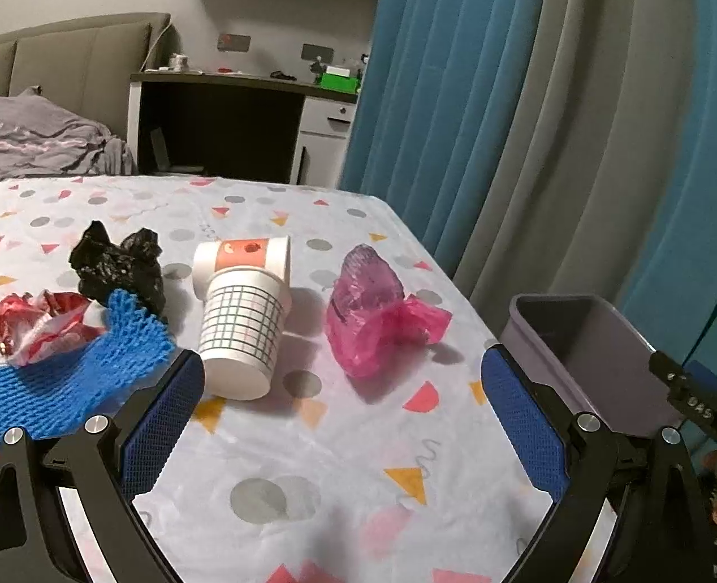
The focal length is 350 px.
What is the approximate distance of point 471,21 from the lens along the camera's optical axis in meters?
0.55

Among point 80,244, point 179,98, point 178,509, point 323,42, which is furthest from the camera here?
point 323,42

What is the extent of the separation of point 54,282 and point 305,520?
1.036 feet

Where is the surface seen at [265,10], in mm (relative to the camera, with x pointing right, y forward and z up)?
(-475, 1308, 1451)

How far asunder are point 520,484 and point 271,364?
204 millimetres

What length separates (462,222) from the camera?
2.064ft

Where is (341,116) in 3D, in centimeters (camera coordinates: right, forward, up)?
(-6.5, 125.9, 69.6)

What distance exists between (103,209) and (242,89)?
1.14 meters

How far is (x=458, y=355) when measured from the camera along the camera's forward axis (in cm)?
32.5

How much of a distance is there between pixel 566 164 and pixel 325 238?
0.38m

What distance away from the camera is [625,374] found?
371mm

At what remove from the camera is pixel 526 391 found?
0.09 metres

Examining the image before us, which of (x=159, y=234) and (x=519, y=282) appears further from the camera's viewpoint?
(x=519, y=282)

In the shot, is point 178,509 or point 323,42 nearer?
point 178,509

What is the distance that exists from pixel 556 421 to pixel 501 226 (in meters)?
0.50

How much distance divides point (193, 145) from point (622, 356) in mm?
1742

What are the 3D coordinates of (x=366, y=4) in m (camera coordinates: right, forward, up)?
(0.066, 1.412, 1.558)

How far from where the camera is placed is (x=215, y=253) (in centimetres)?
27.1

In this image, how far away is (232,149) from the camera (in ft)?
4.63

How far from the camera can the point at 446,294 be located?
416 mm

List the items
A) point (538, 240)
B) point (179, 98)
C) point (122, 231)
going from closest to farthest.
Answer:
point (122, 231), point (538, 240), point (179, 98)

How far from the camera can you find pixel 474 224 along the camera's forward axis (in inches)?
24.24

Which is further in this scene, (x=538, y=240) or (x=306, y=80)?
(x=306, y=80)
